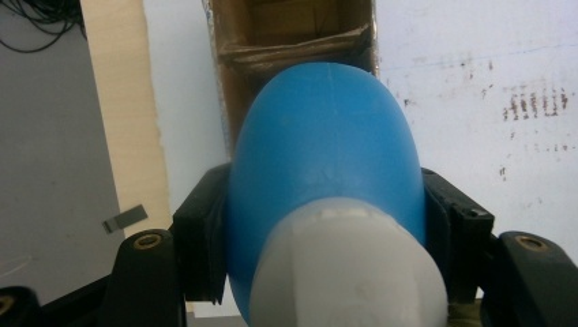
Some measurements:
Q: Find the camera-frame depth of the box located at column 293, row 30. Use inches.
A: Estimated at 13.4 in.
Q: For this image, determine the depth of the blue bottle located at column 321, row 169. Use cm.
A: 7.5 cm.
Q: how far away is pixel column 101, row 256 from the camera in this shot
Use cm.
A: I'd say 113.1 cm.
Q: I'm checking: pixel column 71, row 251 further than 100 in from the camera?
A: no
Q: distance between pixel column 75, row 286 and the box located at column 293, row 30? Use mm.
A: Estimated: 1340 mm.
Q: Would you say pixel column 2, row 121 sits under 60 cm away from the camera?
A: no
